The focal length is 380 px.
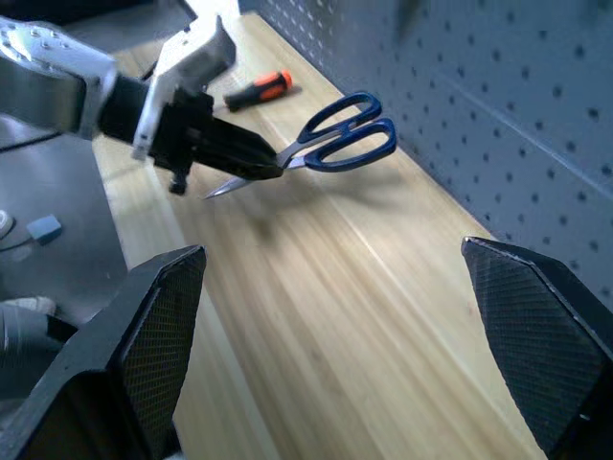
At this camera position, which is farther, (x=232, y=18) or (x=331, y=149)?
(x=232, y=18)

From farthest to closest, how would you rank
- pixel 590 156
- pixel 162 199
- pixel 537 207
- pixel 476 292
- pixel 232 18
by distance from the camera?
pixel 232 18 → pixel 162 199 → pixel 537 207 → pixel 590 156 → pixel 476 292

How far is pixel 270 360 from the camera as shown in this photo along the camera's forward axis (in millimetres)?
271

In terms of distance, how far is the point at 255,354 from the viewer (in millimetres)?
274

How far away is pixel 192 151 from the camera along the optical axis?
0.303 metres

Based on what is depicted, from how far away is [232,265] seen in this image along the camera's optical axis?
318 millimetres

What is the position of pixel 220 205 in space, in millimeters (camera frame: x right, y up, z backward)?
(-76, 23, -356)

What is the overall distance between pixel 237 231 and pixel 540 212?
246mm

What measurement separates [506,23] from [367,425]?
0.274 m

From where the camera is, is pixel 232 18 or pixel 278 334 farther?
pixel 232 18

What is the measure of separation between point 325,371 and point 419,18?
28.5 cm

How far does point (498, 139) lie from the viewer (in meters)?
0.292

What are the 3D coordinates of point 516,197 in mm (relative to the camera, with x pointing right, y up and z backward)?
(175, 26, -305)

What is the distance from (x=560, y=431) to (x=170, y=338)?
0.245ft

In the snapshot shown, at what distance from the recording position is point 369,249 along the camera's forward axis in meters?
0.317

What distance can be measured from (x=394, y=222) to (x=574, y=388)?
0.271m

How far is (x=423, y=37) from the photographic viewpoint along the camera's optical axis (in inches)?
12.25

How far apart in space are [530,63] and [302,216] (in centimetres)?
20.2

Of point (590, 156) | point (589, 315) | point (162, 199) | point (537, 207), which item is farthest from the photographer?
point (162, 199)

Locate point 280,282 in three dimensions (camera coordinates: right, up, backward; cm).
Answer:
(-1.7, -4.2, -30.6)

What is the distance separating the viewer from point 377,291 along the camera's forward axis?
0.294m

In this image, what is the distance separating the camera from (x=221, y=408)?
0.838 ft

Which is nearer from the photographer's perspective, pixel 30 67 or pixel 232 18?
pixel 30 67
